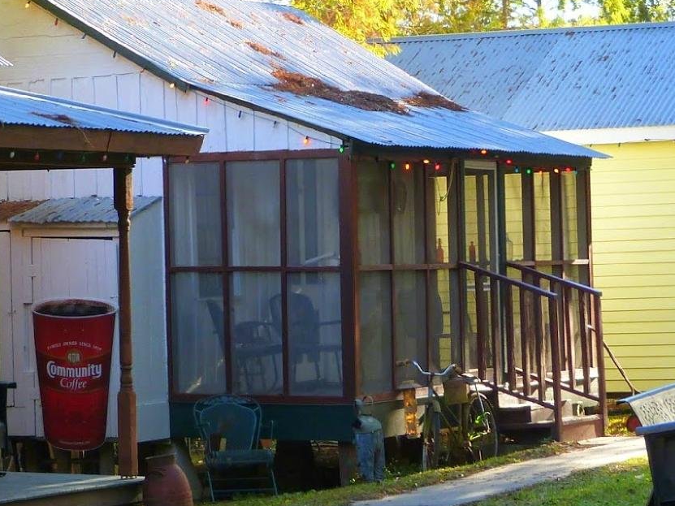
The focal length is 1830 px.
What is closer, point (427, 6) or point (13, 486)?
point (13, 486)

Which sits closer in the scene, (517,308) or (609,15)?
(517,308)

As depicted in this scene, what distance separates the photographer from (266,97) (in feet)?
54.1

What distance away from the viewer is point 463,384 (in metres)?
17.0

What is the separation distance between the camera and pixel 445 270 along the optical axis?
17.4 meters

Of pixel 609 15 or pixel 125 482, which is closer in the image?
pixel 125 482

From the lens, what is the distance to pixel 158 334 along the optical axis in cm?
1665

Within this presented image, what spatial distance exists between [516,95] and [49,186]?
7.66 metres

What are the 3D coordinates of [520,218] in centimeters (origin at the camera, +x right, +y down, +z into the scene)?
(196, -37, 1961)

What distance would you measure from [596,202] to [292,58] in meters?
4.85

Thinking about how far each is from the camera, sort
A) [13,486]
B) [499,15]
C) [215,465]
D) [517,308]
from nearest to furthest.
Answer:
[13,486]
[215,465]
[517,308]
[499,15]

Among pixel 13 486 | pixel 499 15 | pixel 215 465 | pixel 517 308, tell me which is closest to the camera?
pixel 13 486

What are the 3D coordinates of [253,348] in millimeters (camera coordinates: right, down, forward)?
(-745, 844, 16465)

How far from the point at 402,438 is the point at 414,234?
225 cm

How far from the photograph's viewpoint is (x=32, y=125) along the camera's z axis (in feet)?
37.1

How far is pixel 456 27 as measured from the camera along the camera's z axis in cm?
3767

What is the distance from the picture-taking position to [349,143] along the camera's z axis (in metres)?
15.5

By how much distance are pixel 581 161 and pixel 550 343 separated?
6.74 ft

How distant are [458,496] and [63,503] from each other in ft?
10.4

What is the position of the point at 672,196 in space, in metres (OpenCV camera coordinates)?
(3.93, -0.66, 21.36)

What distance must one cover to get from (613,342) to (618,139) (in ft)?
7.95

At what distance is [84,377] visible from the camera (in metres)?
15.2

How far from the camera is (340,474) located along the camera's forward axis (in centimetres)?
1630
